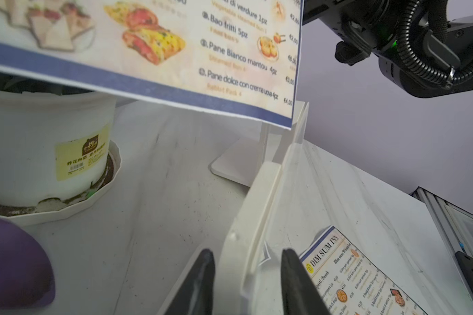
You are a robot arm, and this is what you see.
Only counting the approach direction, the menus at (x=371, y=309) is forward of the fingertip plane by 11.1 cm.
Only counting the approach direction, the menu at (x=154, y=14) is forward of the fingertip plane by 2.9 cm.
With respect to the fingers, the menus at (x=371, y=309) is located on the right.
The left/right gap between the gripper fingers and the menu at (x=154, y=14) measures 3.5 cm to the left.
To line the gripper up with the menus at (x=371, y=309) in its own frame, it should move 16.0 cm to the right and 24.8 cm down.
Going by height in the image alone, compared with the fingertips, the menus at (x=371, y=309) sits lower.
